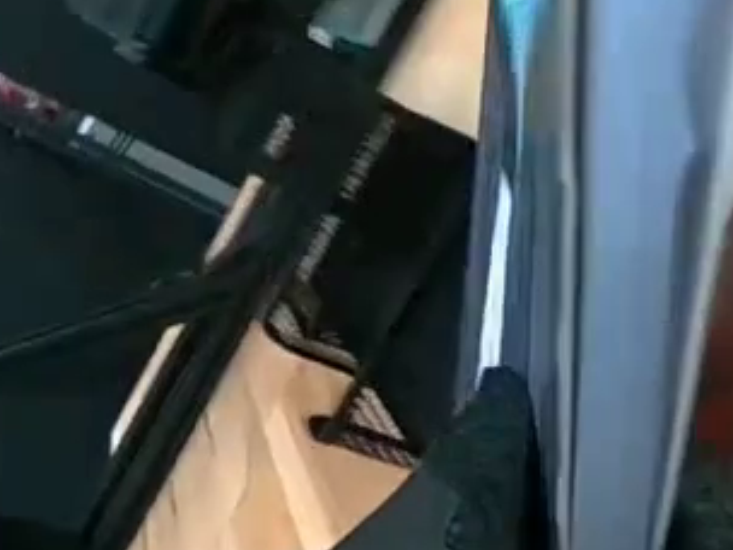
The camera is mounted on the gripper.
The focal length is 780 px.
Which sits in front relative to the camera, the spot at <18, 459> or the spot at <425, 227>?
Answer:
spot at <425, 227>
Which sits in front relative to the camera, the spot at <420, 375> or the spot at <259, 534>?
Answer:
spot at <420, 375>
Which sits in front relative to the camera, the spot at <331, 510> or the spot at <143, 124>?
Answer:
spot at <331, 510>
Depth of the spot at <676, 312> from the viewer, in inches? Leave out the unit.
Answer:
2.4
